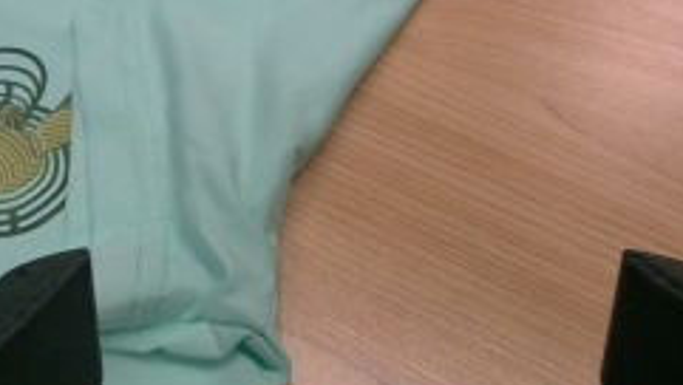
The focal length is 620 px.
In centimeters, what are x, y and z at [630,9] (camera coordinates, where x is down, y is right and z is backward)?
(-5.9, 9.4, -21.3)

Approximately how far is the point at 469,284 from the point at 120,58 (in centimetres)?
12.2

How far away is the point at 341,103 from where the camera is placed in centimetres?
18.1

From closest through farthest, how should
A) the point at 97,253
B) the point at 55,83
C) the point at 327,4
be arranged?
the point at 97,253 < the point at 55,83 < the point at 327,4

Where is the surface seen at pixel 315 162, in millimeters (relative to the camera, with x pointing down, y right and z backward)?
(-8, -7, -170)

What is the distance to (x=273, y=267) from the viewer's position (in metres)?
0.141

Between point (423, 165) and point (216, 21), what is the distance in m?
0.082

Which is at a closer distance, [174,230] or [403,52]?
[174,230]

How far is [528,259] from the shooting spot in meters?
0.156

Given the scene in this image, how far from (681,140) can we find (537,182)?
0.151ft

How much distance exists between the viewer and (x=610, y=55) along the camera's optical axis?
200mm

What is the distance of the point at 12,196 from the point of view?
156mm

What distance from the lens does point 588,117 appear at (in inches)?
7.26

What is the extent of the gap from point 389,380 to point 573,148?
8.7 centimetres

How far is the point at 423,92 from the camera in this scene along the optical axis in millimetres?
187

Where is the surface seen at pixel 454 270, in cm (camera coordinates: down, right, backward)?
(1.9, 2.8, -15.3)

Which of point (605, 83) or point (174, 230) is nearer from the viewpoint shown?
point (174, 230)

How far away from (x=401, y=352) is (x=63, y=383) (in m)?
0.080

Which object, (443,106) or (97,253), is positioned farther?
(443,106)

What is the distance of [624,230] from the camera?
162 millimetres

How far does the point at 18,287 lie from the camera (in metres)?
0.078

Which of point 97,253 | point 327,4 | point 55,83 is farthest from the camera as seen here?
point 327,4
